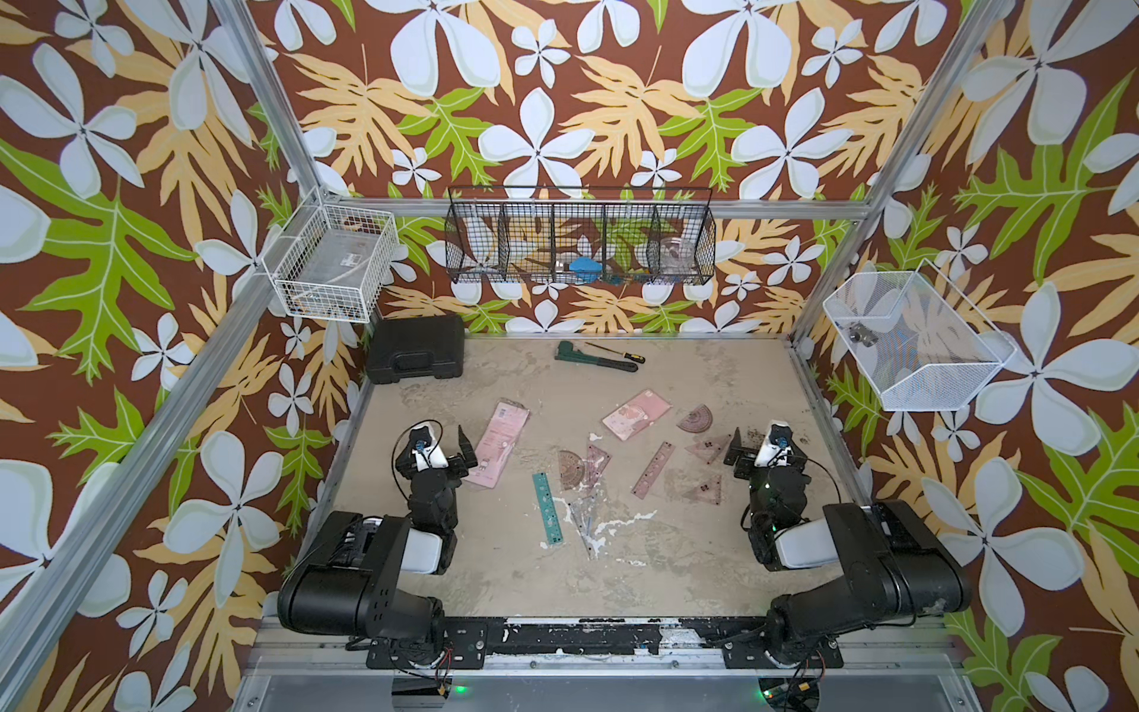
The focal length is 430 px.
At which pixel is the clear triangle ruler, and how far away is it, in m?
(591, 512), 0.910 m
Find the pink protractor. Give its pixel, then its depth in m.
(571, 466), 0.979 m
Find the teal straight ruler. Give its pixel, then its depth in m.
(542, 485), 0.950 m
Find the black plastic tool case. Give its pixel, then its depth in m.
(426, 346), 1.188 m
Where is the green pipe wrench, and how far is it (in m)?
(567, 350), 1.179 m
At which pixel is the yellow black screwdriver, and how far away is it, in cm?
(639, 359), 116.2 cm
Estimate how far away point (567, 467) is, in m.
0.977
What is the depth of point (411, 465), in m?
0.793
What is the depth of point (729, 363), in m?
1.177
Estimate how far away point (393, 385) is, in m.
1.124
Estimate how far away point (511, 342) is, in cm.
124.1
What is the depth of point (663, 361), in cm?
117.9
